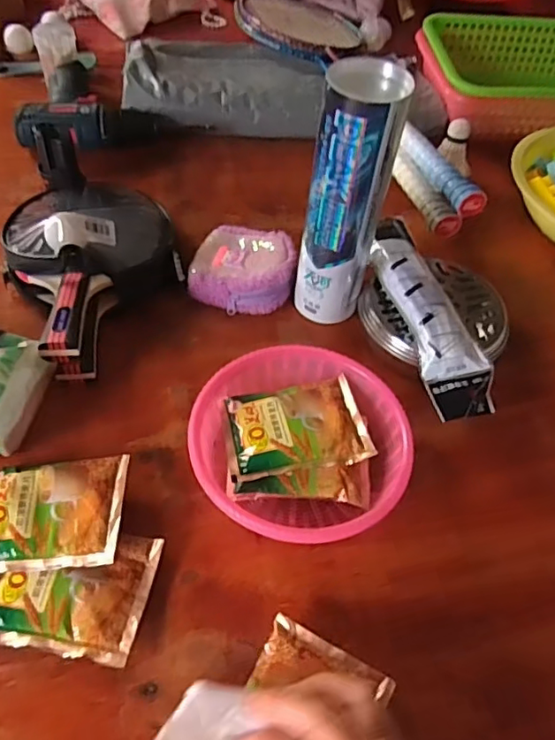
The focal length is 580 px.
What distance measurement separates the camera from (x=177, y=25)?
983mm

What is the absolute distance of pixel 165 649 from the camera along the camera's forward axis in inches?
15.41

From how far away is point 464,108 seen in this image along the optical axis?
78.1 cm

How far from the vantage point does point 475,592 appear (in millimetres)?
434

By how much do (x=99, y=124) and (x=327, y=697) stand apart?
0.665 m

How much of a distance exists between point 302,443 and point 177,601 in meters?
0.147

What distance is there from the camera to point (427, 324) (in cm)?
51.4

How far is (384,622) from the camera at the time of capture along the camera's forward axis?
1.354 ft

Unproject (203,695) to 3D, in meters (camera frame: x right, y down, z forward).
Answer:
(-0.045, 0.200, 0.352)

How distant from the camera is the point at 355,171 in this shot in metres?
0.460

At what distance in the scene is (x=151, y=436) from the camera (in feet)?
1.621

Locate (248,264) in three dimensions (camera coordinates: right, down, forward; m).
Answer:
(-0.029, -0.108, 0.592)

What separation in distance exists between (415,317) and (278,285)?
5.42 inches

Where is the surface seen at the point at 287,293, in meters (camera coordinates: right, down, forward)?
(0.010, -0.078, 0.586)

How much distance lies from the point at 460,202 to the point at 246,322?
0.852 ft

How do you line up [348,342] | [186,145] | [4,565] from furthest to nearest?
1. [186,145]
2. [348,342]
3. [4,565]

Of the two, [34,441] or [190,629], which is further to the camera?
[34,441]

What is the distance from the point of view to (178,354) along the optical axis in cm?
55.0

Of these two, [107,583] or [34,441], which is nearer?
[107,583]

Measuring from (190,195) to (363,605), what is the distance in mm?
514

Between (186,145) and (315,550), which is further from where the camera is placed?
(186,145)

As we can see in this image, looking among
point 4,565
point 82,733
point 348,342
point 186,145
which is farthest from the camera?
point 186,145

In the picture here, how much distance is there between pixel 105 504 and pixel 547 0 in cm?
167.1
